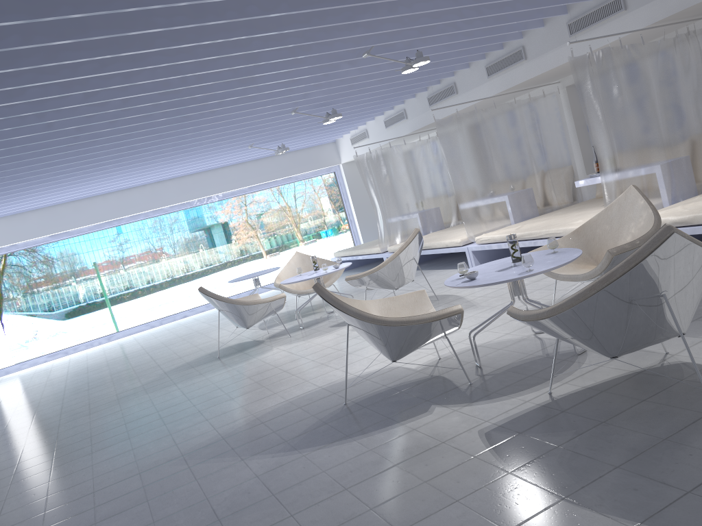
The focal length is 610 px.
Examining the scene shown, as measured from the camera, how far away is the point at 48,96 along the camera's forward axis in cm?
431

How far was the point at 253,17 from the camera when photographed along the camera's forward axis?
3.85 meters

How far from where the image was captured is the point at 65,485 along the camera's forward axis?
3608 mm

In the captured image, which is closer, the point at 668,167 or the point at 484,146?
the point at 668,167

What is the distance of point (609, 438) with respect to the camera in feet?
7.79

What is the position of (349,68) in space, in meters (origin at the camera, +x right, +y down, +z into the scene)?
(-0.01, -1.94, 6.04)

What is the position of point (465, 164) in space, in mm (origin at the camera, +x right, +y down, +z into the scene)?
(1382, -1193, 7319)

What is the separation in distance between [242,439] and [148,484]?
56 cm

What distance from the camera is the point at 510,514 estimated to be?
2046 millimetres

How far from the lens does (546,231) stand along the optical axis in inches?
238

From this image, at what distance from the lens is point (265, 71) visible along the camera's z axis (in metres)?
5.32

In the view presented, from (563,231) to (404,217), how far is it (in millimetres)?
3841

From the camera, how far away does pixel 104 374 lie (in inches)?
282

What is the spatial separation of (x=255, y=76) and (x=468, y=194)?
2.99 meters

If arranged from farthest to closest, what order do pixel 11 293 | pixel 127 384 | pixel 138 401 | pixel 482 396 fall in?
pixel 11 293
pixel 127 384
pixel 138 401
pixel 482 396

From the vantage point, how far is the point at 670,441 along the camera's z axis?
2.23 m

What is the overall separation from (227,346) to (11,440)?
228 centimetres

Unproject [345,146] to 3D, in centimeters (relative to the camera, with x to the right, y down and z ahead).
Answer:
(-11, -226, 1175)

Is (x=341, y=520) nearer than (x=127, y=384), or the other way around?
(x=341, y=520)

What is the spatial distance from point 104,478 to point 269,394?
121cm

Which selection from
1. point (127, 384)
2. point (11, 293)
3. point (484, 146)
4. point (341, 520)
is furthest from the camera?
point (11, 293)

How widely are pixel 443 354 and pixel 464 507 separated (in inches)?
79.3

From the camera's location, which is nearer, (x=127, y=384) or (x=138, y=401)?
(x=138, y=401)
